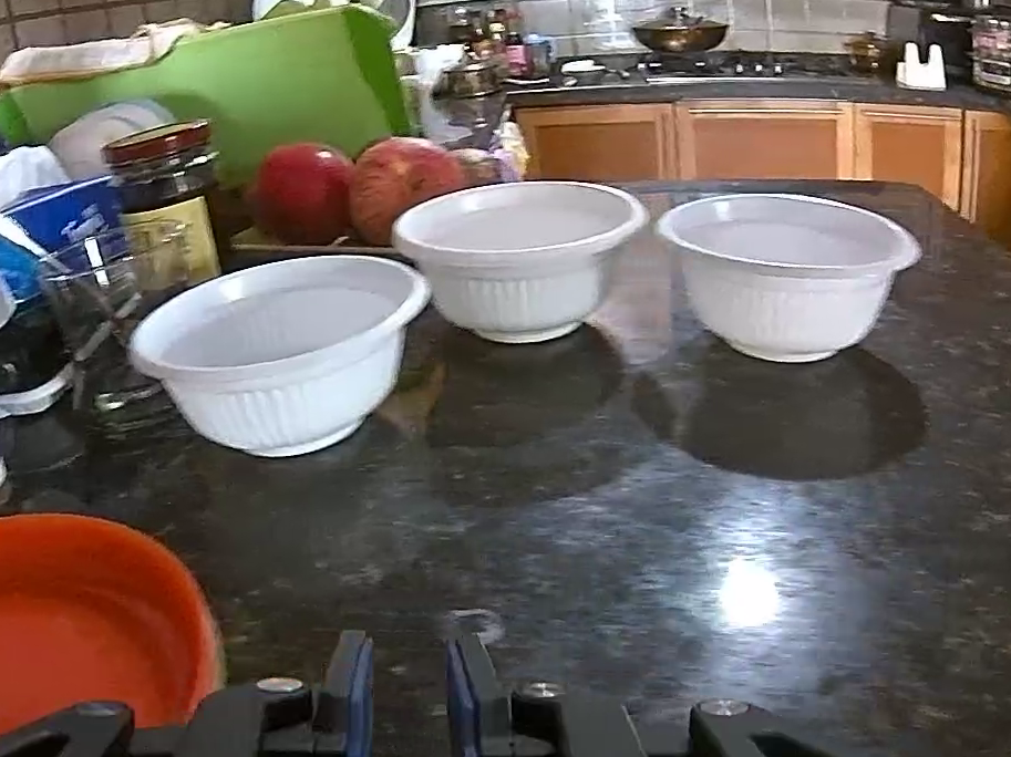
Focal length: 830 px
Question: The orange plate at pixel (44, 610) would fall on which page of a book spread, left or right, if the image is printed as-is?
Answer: Left

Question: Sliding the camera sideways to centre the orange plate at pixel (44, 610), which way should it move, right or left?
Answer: Left

